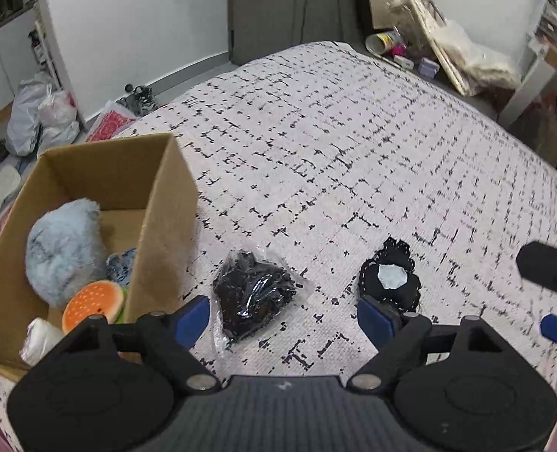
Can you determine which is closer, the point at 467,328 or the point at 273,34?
the point at 467,328

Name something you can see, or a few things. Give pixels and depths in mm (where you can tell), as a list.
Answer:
- clear bag (255, 292)
- cardboard box (170, 191): 189 mm
- orange burger-like toy (94, 307): 164 mm
- fluffy light-blue plush (61, 253): 170 mm

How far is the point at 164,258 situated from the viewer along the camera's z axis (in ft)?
0.575

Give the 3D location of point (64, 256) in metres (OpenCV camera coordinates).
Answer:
(-0.163, 0.022, 0.169)

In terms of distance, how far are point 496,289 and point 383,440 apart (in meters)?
0.265

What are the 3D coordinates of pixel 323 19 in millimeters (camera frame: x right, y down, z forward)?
(189, -890, 958)

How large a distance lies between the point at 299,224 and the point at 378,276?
0.089 meters

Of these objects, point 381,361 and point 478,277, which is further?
point 478,277

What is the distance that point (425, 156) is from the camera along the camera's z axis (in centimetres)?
33.0

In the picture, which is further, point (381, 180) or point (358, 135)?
point (358, 135)

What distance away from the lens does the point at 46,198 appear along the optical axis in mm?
200

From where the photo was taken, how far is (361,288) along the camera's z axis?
21.3cm

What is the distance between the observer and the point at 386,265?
222 millimetres

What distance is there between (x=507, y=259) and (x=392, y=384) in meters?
0.286

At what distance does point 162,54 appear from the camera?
1.117 m

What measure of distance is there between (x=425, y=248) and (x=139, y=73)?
55.07 inches

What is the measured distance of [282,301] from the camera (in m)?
0.202

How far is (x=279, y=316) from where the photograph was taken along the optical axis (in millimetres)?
216
